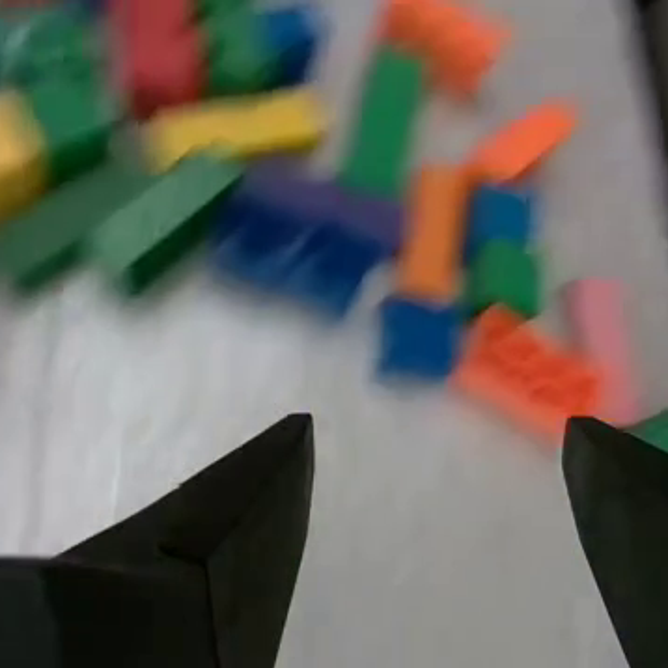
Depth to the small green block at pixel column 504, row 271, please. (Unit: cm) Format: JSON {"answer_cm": 26.9}
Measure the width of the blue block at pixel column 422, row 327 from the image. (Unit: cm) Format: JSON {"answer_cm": 3.4}
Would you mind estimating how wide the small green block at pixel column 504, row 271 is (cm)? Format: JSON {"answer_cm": 3.1}
